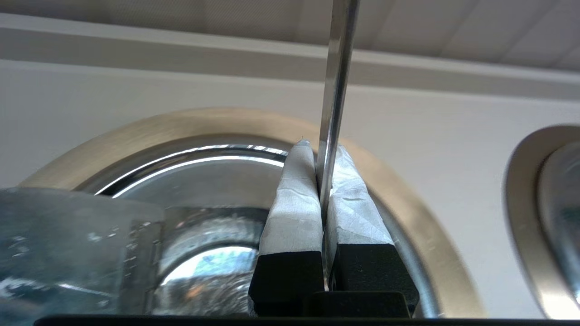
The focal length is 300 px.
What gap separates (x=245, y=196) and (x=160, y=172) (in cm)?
6.2

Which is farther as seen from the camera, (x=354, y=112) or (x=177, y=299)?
(x=354, y=112)

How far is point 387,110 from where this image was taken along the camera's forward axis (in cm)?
29.2

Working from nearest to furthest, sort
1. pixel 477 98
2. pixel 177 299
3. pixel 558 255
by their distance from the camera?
1. pixel 177 299
2. pixel 558 255
3. pixel 477 98

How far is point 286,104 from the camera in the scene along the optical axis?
0.897 ft

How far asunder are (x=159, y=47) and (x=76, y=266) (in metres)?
0.178

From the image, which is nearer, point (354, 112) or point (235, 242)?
point (235, 242)

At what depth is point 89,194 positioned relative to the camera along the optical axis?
183mm

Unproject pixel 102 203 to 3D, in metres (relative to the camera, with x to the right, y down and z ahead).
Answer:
(-0.118, 0.022, 0.183)

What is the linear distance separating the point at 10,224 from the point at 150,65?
0.520ft

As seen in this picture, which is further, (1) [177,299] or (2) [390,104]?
(2) [390,104]

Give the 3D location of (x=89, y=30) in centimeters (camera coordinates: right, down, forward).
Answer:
(-16.1, -11.0, 23.3)

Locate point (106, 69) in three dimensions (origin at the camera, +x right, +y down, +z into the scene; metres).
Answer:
(-0.159, -0.085, 0.252)

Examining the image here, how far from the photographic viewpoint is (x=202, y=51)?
25.4 cm

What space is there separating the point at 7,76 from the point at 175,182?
6.44 inches

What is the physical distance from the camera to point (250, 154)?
228mm

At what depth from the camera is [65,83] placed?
23.5cm

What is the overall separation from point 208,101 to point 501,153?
28.6 centimetres

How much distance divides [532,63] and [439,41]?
136mm

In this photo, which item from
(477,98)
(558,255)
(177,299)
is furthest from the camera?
(477,98)

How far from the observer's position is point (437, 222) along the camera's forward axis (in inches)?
8.92

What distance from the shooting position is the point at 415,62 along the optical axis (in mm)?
289

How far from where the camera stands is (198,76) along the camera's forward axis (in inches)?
10.58
